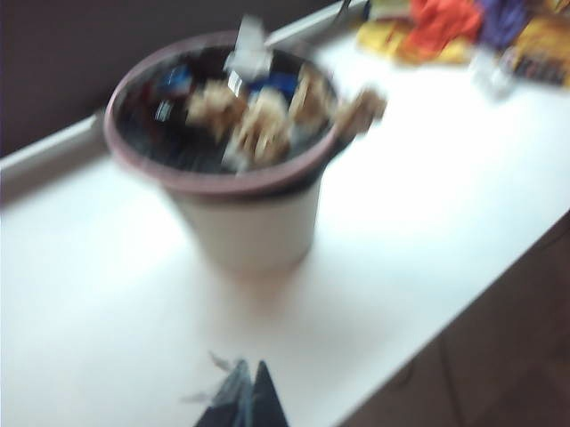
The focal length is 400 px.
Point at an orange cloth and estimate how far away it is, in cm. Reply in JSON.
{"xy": [442, 20], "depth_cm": 86.2}
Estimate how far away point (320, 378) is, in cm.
51.5
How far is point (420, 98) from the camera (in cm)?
82.3
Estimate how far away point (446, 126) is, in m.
0.774
